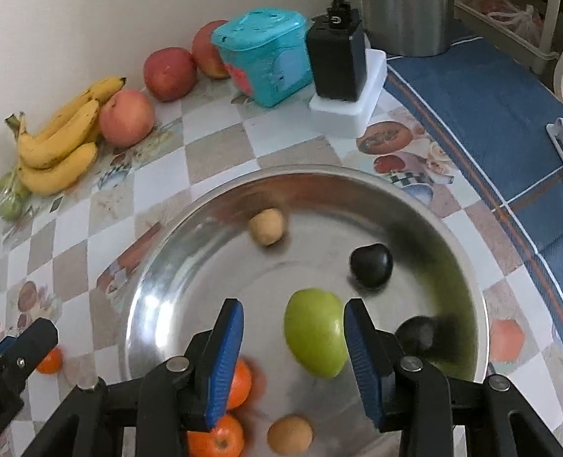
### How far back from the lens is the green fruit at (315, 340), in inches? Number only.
6.1

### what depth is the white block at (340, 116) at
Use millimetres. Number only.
242

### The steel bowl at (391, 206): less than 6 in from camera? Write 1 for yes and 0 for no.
0

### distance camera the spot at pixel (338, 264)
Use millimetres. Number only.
206

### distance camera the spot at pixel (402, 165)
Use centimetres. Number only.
23.1

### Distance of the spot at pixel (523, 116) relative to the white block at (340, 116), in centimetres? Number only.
20.1

